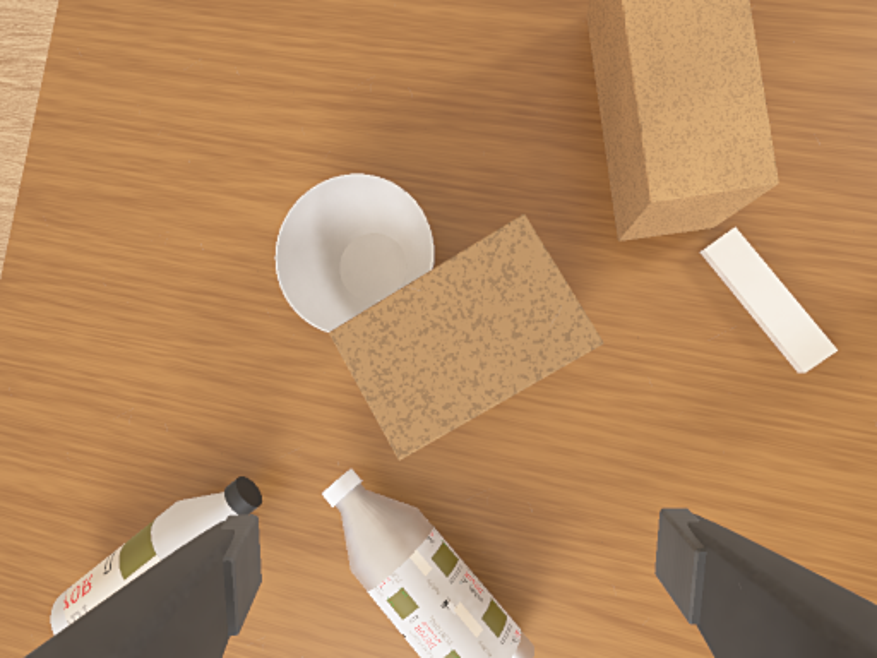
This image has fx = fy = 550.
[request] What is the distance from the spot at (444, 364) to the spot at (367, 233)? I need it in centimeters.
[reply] 26.2
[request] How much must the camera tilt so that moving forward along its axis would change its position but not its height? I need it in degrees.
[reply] 81
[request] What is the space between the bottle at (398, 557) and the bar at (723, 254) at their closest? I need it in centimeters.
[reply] 29.4
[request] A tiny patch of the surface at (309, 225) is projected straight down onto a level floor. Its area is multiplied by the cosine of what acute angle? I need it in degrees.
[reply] 65
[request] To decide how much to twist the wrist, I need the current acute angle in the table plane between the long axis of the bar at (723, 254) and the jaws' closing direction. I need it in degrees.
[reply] 54
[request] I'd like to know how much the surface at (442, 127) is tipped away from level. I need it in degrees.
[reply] 0
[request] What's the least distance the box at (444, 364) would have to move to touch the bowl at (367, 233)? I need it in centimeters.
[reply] 1.4
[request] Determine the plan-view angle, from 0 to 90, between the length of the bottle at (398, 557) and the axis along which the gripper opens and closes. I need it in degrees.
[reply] 48
